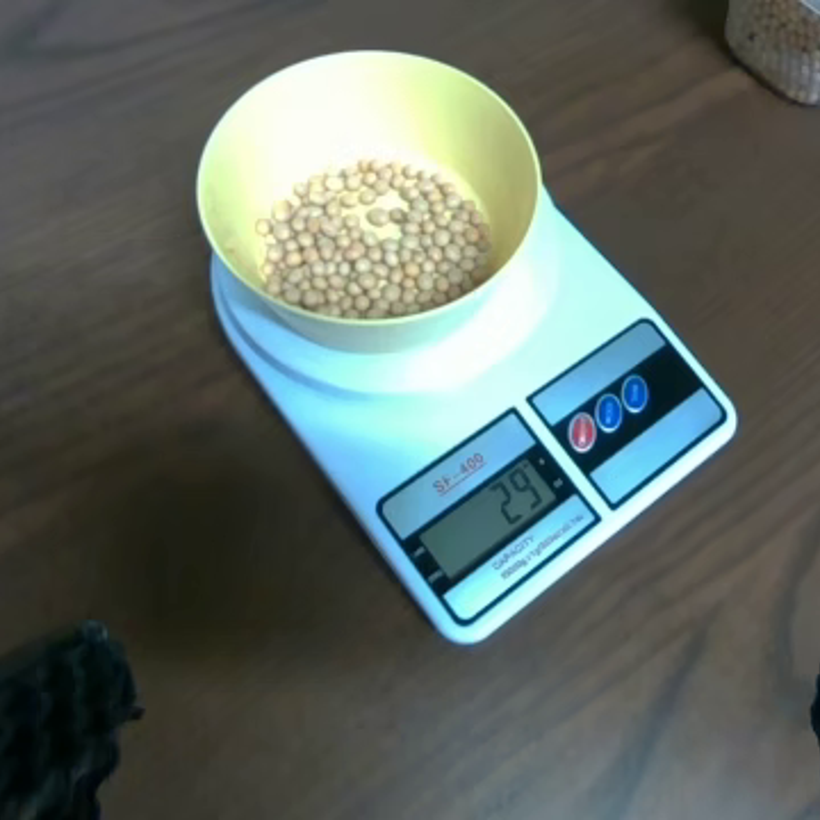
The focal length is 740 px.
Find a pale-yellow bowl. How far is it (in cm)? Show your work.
Pixel: (354, 105)
Endpoints: (247, 284), (502, 100)
Size in the image = sqrt((502 - 247)**2 + (284 - 100)**2) = 314 px
Actual size ~ 11.6 cm
Depth = focal length * actual size / size in the image = 740 * 11.6 / 314 = 27.3 cm
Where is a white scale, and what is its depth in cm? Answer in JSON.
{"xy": [497, 440], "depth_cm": 28.6}
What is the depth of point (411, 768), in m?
0.255
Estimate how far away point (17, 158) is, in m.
0.350
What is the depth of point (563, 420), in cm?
29.3
